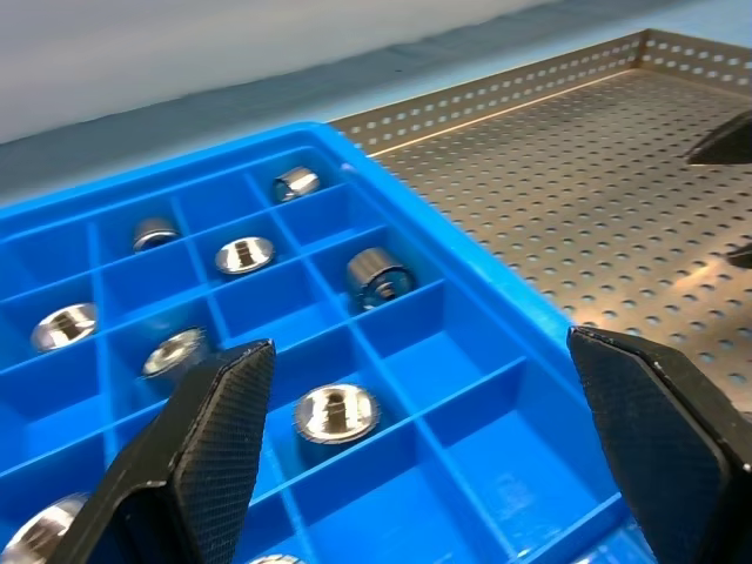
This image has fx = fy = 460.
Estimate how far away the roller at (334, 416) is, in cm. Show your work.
Actual size: about 3.3 cm
Endpoints: (298, 434), (373, 397)
Size in the image = sqrt((373 - 298)^2 + (434 - 397)^2) = 84 px
Depth = focal length * actual size / size in the image = 460 * 3.3 / 84 = 18.1 cm
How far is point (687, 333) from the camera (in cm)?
24.1
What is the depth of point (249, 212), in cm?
33.4
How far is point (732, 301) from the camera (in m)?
0.254
